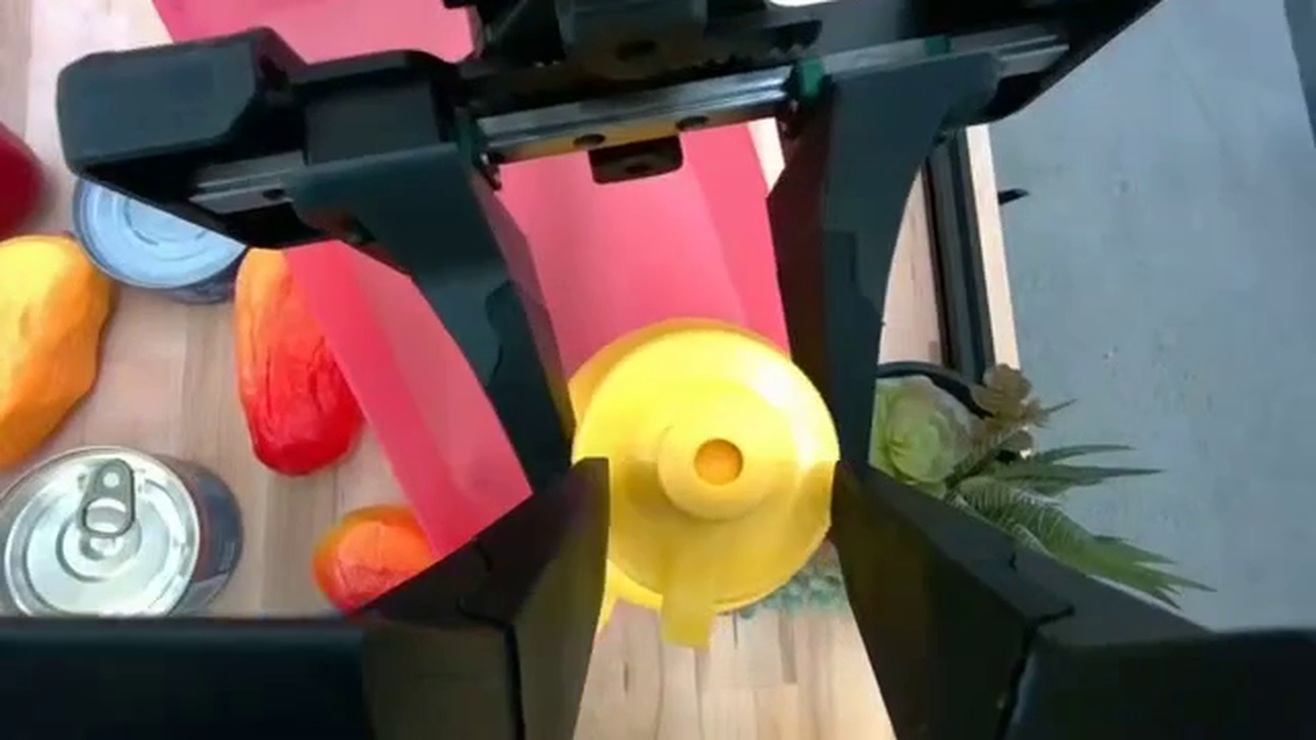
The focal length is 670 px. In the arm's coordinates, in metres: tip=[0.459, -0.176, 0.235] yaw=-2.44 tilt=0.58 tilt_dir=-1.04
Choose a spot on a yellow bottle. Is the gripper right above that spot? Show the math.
Yellow bottle: at (702, 412)
Going straight down, the gripper lands at: (724, 486)
Offset right in the image ~ -0.005 m
Offset up in the image ~ 0.012 m
Image right, in the arm's axes = (cos(yaw), sin(yaw)) = (cos(-2.44), sin(-2.44)) = (-0.764, -0.645)
Image up, in the arm's axes = (-sin(yaw), cos(yaw)) = (0.645, -0.764)
Move = offset right * image right + offset up * image up = -0.005 * (-0.764, -0.645) + 0.012 * (0.645, -0.764) = (0.012, -0.006) m
Goal = tip + move = (0.459, -0.176) + (0.012, -0.006) = (0.471, -0.182) m
Distance to move = sqrt(0.012**2 + (-0.006)**2) = 0.013 m
Lined up (within 0.02 m)? 0.013 < 0.02, so yes
